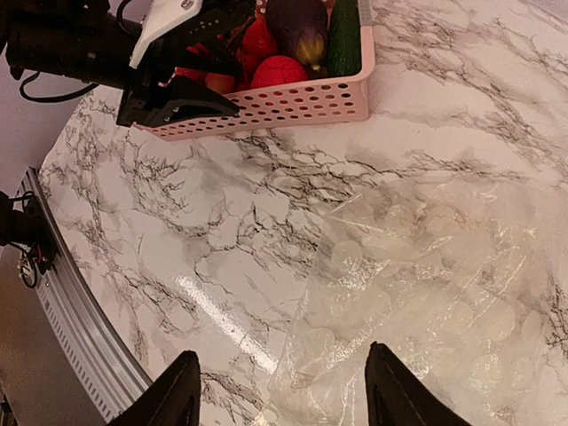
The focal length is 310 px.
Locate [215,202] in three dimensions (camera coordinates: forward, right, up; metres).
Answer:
(0.345, -0.070, 0.009)

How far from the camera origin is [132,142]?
1.417ft

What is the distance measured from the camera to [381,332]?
9.79 inches

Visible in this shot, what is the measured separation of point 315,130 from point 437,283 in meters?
0.199

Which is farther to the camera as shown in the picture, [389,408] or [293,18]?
[293,18]

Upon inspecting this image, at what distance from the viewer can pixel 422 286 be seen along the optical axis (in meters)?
0.246

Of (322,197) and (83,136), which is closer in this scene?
(322,197)

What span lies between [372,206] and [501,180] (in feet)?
0.441

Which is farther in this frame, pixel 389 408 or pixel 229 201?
pixel 229 201

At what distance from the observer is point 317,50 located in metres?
0.283

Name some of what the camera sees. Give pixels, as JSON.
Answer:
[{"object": "clear dotted zip-top bag", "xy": [426, 276]}]

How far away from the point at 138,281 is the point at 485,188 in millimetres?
409

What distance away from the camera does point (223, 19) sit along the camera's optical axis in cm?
15.5

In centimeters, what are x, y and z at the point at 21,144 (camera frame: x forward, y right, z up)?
(54.6, -61.2, 15.9)

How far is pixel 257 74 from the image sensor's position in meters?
0.291

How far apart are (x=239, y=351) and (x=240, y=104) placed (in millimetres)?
248

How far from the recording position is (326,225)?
0.292 metres

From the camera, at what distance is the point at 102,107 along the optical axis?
0.500 m
